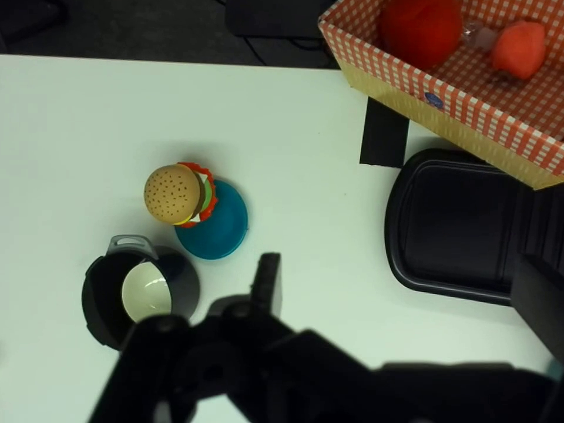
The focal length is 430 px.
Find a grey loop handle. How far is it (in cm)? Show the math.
Location: (131, 242)
Edge pixels: (109, 242), (153, 248)
Apparent size = √((153 − 109)² + (248 − 242)²) = 44 px
Real size ≈ 5.1 cm
Depth = focal length × real size / apparent size = 430 × 5.1 / 44 = 49.8 cm
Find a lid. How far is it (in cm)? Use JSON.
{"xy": [467, 218], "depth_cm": 48.1}
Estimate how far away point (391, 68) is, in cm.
38.7
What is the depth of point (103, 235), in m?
0.59
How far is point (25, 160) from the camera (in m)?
0.61
